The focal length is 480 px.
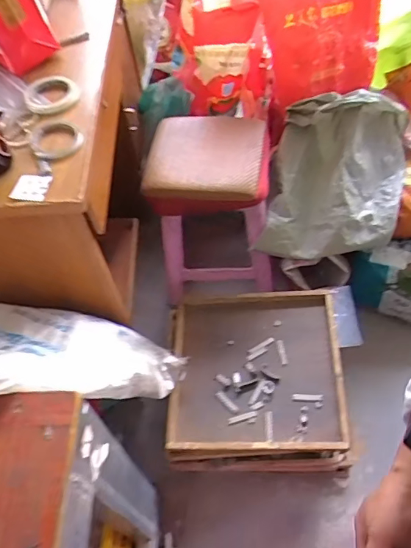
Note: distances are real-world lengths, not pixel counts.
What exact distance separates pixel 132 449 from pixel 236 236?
77.7 cm

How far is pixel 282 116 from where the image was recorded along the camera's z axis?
59.82 inches

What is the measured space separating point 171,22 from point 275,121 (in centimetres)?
97.0

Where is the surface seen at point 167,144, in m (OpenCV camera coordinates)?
(-0.095, -0.328, 1.225)

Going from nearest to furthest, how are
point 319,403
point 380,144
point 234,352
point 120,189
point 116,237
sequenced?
point 319,403, point 234,352, point 380,144, point 116,237, point 120,189

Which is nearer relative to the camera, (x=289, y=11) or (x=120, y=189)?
(x=289, y=11)

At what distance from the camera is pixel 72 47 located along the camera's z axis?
108.5 cm

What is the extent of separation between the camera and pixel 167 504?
3.825 feet

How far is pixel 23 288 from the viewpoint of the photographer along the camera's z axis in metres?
1.070

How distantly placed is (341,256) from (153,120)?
80.6 centimetres

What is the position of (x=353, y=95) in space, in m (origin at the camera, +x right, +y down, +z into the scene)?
(0.387, -0.465, 1.253)

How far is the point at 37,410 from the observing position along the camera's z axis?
580mm

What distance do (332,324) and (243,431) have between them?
35.9 cm

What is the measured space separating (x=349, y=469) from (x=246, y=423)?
1.072ft

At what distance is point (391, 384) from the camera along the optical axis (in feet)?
4.317

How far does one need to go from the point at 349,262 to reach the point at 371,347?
250 mm

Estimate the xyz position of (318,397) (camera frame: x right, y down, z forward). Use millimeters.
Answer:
(262, 287, 1105)

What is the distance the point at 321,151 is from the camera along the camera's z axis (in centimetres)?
134.1

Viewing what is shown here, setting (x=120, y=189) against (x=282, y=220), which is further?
(x=120, y=189)

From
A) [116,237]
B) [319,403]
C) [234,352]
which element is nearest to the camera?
[319,403]

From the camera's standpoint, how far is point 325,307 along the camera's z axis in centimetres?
123.9

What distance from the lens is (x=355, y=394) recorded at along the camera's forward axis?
1.295 metres

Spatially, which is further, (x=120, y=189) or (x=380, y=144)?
(x=120, y=189)
